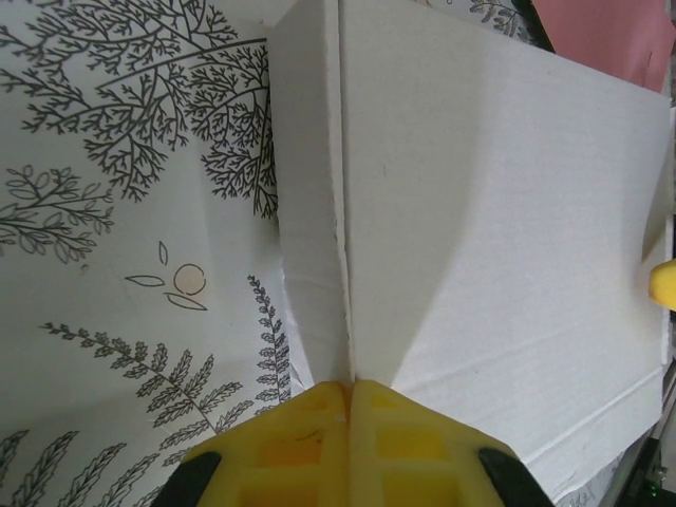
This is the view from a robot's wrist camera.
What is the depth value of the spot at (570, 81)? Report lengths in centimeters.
Somewhere near 14.4 cm.
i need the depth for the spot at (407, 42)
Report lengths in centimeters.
I'd say 9.7 cm.
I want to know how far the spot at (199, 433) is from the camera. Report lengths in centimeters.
Approximately 9.6 cm.
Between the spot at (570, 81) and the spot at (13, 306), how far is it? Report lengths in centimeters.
Around 17.2 cm, point to point.
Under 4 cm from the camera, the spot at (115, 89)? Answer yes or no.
No.
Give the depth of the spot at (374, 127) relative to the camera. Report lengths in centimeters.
That's 9.3 cm.
